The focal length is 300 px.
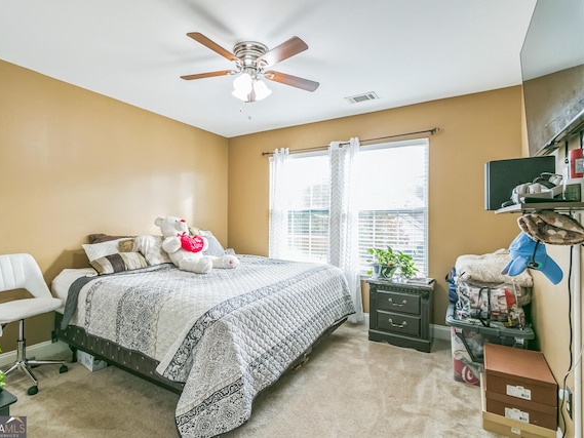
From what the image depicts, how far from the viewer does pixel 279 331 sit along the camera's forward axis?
2.14 metres

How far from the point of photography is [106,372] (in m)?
2.50

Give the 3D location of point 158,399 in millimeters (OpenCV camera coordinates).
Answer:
(-949, 1283, 2158)

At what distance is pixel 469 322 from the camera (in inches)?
89.8

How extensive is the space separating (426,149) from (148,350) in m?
3.30

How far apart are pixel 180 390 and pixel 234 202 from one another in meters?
3.33

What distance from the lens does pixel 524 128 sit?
2.88 metres

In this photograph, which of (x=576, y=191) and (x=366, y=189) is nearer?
(x=576, y=191)

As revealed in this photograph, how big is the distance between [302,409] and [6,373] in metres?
2.24

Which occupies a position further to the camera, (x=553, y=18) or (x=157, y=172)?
(x=157, y=172)

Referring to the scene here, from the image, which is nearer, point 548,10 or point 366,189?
point 548,10

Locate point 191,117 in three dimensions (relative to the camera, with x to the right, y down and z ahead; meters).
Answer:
(-1.32, -1.33, 3.98)

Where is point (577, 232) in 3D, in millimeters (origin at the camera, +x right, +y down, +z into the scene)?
(950, 44, 1023)

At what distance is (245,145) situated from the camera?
15.7 ft

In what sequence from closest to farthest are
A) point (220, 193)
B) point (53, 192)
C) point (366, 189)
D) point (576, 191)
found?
point (576, 191), point (53, 192), point (366, 189), point (220, 193)

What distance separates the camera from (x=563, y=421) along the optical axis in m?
1.62

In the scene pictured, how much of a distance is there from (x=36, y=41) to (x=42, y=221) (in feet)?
4.96

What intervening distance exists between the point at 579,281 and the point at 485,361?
92 centimetres

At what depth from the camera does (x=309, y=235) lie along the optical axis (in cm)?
423

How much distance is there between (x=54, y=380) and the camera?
2.36m

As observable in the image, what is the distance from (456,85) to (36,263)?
4.30 meters

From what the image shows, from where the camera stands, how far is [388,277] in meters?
3.31

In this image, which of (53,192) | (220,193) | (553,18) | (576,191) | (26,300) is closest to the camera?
(576,191)
